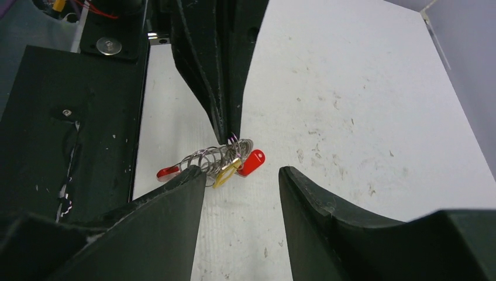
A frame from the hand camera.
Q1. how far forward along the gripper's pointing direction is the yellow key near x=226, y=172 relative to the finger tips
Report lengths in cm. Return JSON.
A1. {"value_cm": 2.9}

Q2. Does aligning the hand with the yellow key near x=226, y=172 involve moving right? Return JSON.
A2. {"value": false}

